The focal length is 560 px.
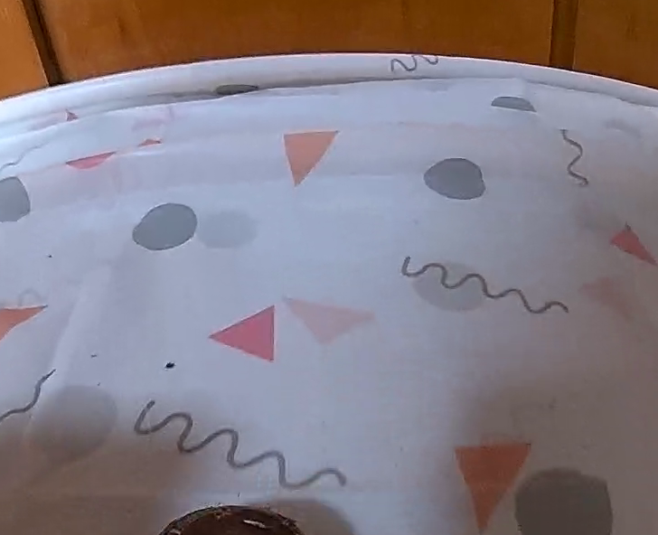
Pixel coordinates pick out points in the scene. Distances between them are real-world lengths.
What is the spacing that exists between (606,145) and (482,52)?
160 millimetres

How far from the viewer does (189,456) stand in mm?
149

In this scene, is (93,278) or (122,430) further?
(93,278)

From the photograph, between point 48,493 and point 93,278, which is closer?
point 48,493

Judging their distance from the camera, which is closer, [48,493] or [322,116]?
[48,493]

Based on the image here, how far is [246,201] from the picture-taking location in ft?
0.855

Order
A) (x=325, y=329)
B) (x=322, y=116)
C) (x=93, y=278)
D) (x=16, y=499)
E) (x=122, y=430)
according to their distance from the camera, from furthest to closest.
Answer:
(x=322, y=116) → (x=93, y=278) → (x=325, y=329) → (x=122, y=430) → (x=16, y=499)

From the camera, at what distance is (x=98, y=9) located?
0.362m

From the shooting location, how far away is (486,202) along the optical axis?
25.7cm

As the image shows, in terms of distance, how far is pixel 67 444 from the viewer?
15.1 centimetres

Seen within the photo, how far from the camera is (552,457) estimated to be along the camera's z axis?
148 mm

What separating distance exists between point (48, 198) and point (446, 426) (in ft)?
0.740

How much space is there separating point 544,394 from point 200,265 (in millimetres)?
142

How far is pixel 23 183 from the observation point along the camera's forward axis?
26.2 centimetres

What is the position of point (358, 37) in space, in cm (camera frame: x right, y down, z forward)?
(2.7, -17.1, 38.5)

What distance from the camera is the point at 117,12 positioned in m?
0.365

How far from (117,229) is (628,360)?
0.226 metres

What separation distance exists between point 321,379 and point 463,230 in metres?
0.105

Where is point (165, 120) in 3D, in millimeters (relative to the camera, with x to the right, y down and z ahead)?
(-101, -100, 346)

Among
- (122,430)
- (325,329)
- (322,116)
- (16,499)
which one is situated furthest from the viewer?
(322,116)

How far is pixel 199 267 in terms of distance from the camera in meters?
0.225

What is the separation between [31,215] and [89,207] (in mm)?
35

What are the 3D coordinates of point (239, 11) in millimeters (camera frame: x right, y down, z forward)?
(-55, -190, 372)
